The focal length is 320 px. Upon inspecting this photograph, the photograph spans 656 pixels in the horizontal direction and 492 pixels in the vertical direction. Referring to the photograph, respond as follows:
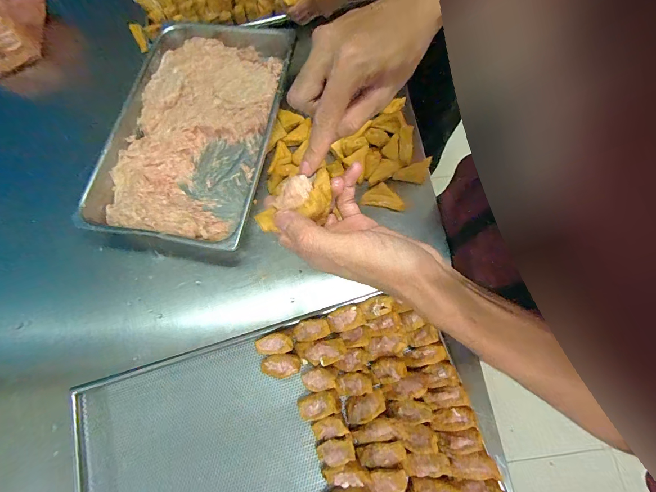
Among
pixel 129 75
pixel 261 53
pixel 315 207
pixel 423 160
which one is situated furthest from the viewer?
pixel 129 75

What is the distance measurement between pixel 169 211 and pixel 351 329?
0.407m

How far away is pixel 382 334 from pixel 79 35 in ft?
4.180

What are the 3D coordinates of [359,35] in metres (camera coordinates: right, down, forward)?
(0.024, -0.160, 0.247)

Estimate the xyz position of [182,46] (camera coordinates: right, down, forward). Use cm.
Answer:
(-35.6, -48.6, 79.1)

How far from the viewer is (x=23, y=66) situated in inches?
35.09

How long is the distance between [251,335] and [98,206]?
419 mm

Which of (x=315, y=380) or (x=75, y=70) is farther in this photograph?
(x=75, y=70)

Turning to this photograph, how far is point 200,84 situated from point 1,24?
575mm

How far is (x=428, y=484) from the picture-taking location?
19.28 inches

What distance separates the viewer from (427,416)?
0.491 meters

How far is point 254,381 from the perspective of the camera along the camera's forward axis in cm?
57.7

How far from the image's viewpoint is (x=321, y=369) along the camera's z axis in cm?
53.2

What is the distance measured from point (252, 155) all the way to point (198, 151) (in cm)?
12.8

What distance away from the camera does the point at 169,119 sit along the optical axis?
71.9 cm

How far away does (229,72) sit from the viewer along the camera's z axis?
29.20 inches

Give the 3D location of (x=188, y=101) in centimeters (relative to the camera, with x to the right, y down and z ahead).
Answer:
(-31.2, -32.3, 72.8)

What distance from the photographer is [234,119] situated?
0.702m

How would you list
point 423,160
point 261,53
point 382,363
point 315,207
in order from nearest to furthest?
point 315,207
point 382,363
point 423,160
point 261,53

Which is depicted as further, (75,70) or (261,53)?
(75,70)

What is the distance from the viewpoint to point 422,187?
69.9 cm

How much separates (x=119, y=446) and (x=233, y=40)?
887 mm

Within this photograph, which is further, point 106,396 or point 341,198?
point 106,396
